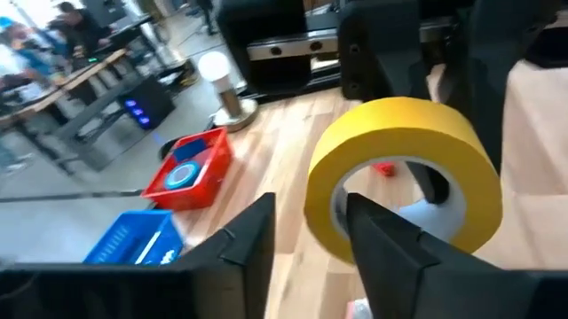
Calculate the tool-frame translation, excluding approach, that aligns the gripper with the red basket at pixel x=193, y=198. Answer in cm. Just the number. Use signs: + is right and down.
-15.3, 14.7
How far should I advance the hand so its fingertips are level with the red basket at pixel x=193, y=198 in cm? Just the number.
30.0
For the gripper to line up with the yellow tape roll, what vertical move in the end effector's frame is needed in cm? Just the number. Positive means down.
-3.8
